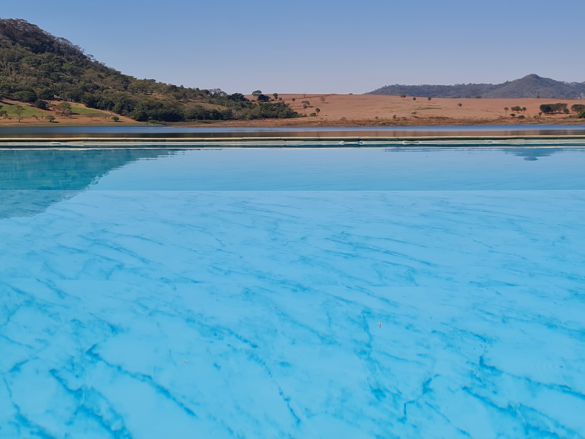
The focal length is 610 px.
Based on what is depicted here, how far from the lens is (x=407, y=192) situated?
494 centimetres

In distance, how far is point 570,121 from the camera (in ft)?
122

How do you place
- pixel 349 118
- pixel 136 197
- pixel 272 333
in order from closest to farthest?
1. pixel 272 333
2. pixel 136 197
3. pixel 349 118

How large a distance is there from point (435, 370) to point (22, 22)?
7189 centimetres

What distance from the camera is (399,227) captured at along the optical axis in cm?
346

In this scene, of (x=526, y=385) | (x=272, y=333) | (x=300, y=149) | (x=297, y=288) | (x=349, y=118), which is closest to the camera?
(x=526, y=385)

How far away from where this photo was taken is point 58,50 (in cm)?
6150

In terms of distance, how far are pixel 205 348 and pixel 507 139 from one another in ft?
29.4

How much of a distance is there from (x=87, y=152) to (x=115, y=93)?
1590 inches

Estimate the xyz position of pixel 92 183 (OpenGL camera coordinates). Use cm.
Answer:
(-185, 34, -593)

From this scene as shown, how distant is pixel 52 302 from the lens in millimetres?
2277

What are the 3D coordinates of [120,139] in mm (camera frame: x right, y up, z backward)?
(-2919, 1377, -10773)

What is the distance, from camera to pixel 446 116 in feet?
147

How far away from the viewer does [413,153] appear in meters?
9.16

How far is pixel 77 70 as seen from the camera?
53.1 m

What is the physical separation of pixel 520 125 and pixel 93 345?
3559 cm

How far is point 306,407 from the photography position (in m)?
1.46

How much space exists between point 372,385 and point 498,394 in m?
0.32

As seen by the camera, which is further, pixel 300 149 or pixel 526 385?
pixel 300 149

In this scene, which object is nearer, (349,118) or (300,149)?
(300,149)

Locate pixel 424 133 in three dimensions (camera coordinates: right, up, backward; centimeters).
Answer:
(291, 189, -1303)

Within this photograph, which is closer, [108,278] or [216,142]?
[108,278]

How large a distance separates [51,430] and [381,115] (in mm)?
47579
